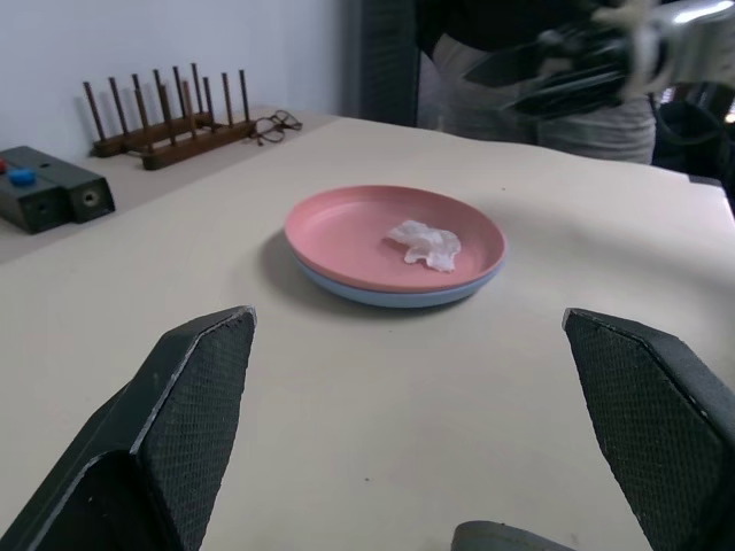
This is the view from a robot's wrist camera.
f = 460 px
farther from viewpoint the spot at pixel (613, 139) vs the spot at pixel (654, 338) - the spot at pixel (613, 139)
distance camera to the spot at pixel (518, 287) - 36.3 cm
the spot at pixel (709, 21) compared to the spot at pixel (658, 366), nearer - the spot at pixel (658, 366)
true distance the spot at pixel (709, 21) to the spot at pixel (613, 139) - 51.7 cm
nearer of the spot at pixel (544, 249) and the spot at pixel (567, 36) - the spot at pixel (567, 36)
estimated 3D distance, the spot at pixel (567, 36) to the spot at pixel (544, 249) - 17.8 cm
